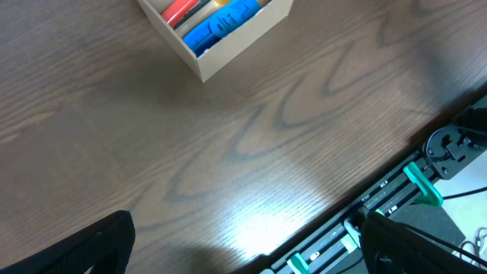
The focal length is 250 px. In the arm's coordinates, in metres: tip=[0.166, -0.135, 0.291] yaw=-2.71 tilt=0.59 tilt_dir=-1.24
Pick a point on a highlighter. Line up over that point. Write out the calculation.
Highlighter: at (232, 15)
Where the gripper would land: (231, 182)
Offset right in the picture ≈ -0.004 m
Offset up in the picture ≈ 0.263 m
Picture right, in the arm's axes = (cos(yaw), sin(yaw)) = (cos(-2.71), sin(-2.71)) = (-0.908, -0.418)
Picture up, in the arm's axes = (-sin(yaw), cos(yaw)) = (0.418, -0.908)
Move = offset right × picture right + offset up × picture up = -0.004 × (-0.908, -0.418) + 0.263 × (0.418, -0.908) = (0.114, -0.237) m
Goal = tip + move = (0.166, -0.135) + (0.114, -0.237) = (0.280, -0.372) m
Distance to move = √(0.114² + (-0.237)²) = 0.263 m
Lined up before moving (within 0.02 m)? 0.263 ≥ 0.02, so no
